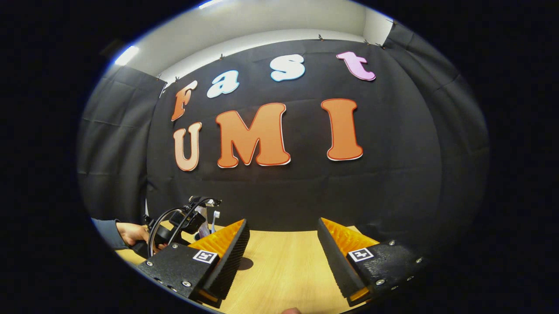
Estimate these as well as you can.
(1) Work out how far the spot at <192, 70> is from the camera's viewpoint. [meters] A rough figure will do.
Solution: 0.78 meters.
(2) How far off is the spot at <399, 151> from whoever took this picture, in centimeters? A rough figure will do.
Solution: 46 centimeters.
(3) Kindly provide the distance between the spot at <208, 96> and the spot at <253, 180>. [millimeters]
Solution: 656 millimeters.
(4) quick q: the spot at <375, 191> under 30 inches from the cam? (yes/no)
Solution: Yes.
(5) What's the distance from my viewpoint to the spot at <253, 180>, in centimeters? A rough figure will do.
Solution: 62 centimeters.
